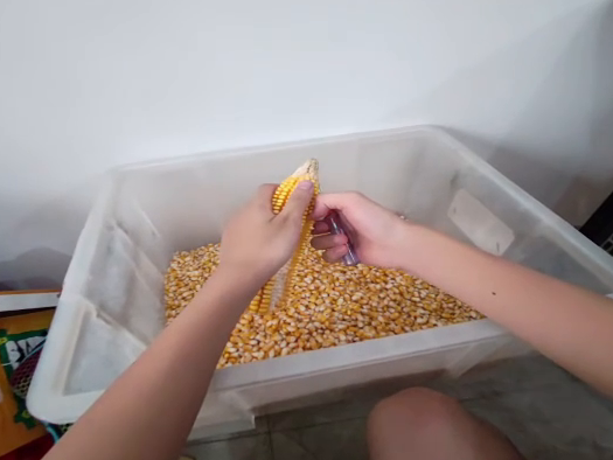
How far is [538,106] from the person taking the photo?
66.6 centimetres

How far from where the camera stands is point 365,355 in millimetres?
302

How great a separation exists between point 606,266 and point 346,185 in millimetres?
365

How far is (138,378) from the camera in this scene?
243mm

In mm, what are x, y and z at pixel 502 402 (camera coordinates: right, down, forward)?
(359, 413, 792)

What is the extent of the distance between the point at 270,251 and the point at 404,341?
13.5 cm

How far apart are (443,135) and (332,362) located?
411mm

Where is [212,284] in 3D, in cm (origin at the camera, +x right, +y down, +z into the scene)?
(-7.0, 5.1, 28.0)

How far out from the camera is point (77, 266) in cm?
37.2

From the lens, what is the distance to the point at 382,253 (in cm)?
34.3

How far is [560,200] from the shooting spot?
87.3 centimetres

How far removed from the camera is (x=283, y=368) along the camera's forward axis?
0.976 feet

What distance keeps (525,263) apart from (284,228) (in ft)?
0.987

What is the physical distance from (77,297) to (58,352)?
2.35 inches

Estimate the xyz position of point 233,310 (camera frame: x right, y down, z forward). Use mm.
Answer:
(-54, 75, 283)

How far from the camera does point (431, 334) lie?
1.018ft

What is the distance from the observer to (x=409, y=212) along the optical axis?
0.721 metres
